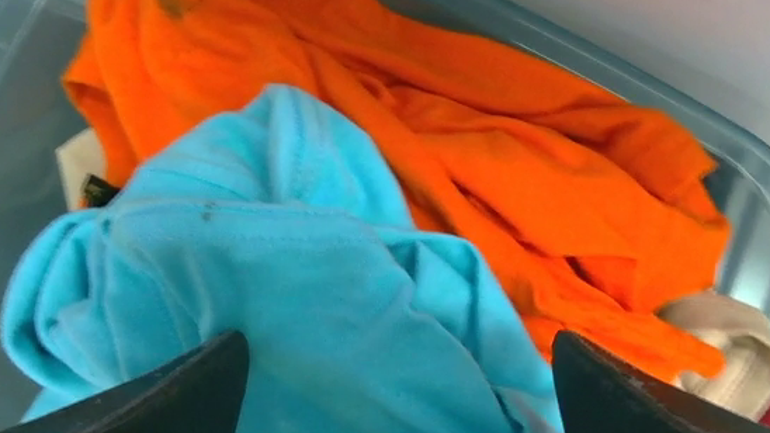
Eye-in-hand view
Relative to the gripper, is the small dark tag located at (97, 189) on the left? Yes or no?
yes
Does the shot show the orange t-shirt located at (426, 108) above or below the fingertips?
The orange t-shirt located at (426, 108) appears above the fingertips in the shot.
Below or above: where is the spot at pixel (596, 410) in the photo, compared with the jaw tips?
In the photo, the spot at pixel (596, 410) is below the jaw tips.
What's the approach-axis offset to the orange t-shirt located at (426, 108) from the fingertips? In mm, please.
The gripper's remaining advance to be level with the orange t-shirt located at (426, 108) is 96 mm.
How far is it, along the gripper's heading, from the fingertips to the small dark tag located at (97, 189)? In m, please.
The approach depth from the fingertips to the small dark tag located at (97, 189) is about 0.084 m.
